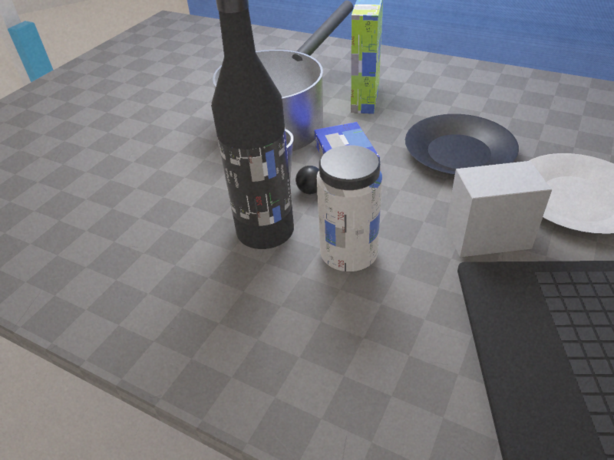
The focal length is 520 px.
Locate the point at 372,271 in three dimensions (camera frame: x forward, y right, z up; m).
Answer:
(0.614, 0.078, -0.050)

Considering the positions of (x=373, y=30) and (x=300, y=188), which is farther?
(x=373, y=30)

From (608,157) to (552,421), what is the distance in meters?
0.462

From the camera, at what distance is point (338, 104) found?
90.6 centimetres

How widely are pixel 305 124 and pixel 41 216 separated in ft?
1.312

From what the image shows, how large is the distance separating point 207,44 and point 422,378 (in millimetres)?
887

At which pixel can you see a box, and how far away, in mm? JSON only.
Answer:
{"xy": [365, 55], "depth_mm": 809}

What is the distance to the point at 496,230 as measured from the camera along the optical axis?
0.598 m

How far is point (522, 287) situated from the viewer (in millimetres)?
570

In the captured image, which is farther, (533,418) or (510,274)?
(510,274)

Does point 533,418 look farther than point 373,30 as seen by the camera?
No

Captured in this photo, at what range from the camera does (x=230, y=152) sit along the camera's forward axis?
559 mm

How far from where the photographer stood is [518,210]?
581 millimetres

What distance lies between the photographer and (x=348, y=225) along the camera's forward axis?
0.558 meters

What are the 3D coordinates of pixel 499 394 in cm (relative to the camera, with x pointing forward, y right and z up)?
(47.8, 17.8, -15.2)

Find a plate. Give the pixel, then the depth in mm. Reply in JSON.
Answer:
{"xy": [579, 191], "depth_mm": 696}

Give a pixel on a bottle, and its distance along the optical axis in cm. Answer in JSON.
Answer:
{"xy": [251, 136], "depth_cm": 53.8}

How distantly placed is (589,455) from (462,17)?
2.974ft

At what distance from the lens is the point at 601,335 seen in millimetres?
518

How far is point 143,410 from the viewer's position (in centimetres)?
52.2
